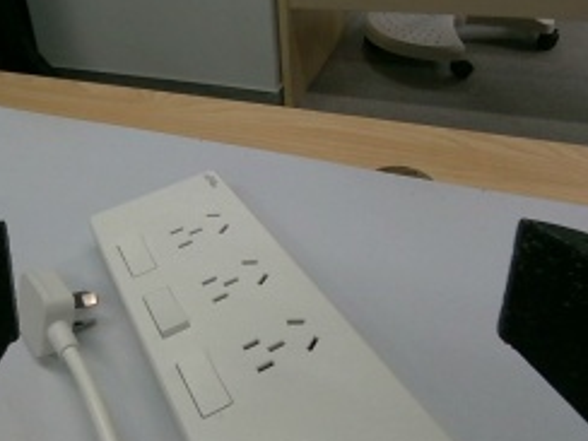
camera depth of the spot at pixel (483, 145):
41.8 centimetres.
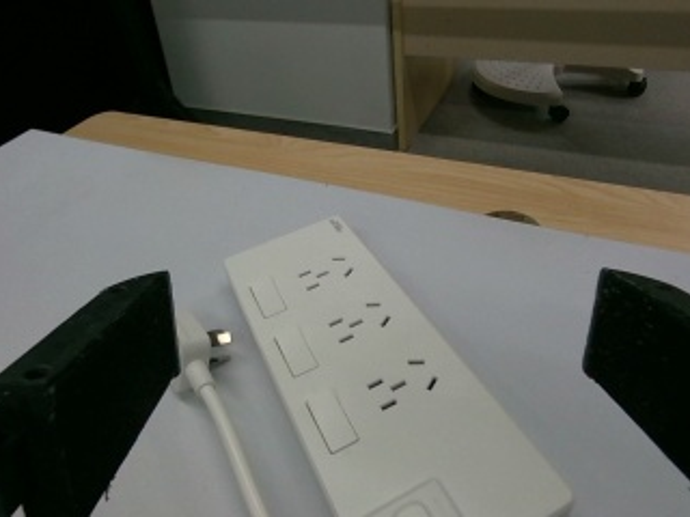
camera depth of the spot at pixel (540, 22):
118.4 centimetres.
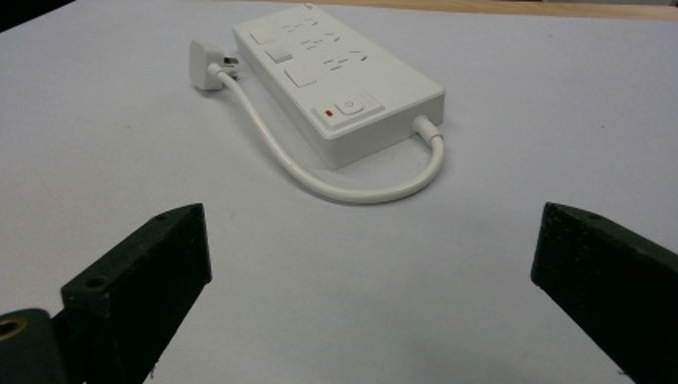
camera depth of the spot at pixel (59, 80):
35.2 centimetres.
